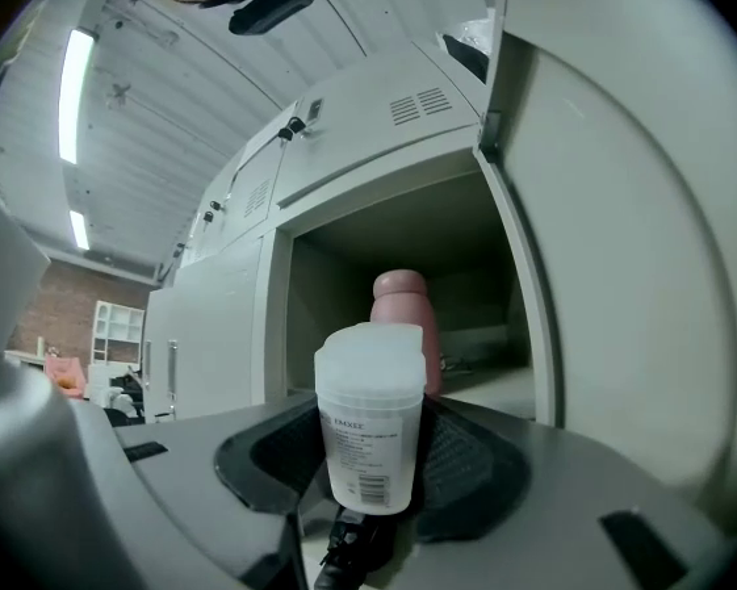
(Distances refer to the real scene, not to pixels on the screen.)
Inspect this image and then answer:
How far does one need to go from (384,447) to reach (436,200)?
25.1 centimetres

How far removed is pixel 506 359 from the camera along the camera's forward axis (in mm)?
410

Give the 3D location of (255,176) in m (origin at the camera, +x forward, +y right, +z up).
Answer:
(0.343, -0.234, 0.242)

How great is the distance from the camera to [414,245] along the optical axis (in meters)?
0.345

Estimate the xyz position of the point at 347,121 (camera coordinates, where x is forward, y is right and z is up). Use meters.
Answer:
(0.222, -0.030, 0.240)

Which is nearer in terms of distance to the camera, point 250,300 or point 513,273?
point 250,300

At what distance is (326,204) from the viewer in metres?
0.208

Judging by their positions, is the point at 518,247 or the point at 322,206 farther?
the point at 322,206

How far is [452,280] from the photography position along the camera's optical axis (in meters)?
0.516

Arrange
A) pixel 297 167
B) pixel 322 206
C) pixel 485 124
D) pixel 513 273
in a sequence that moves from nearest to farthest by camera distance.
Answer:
pixel 485 124 → pixel 322 206 → pixel 297 167 → pixel 513 273

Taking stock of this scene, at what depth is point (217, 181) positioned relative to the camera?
1.802 feet

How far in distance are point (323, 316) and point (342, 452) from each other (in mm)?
275

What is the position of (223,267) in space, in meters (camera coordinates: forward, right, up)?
(0.268, -0.224, 0.042)

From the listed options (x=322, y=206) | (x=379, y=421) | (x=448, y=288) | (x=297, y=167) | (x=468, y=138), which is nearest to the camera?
(x=379, y=421)

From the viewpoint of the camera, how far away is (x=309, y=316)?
1.022 feet

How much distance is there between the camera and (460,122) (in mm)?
144

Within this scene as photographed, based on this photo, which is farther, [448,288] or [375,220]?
[448,288]

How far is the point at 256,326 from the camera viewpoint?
217 mm

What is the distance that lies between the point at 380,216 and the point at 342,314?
0.675ft

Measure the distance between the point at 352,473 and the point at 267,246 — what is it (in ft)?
0.840

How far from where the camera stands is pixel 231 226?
33.8 centimetres

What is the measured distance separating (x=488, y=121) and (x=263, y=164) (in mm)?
412

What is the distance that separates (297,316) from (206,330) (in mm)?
142
